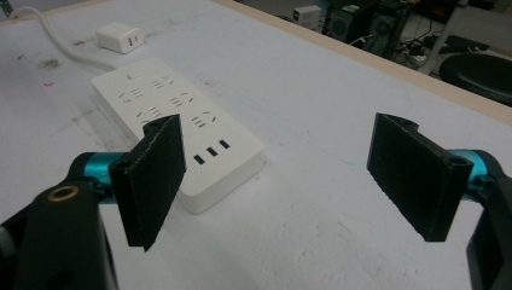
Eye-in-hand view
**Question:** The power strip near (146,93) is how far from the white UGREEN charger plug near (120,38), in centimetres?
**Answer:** I get 15.8 centimetres.

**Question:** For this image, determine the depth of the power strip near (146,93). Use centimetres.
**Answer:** Approximately 29.1 centimetres.

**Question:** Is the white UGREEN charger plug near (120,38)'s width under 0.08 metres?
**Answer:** yes

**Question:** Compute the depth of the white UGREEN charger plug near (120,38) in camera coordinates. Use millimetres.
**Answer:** 384 millimetres.

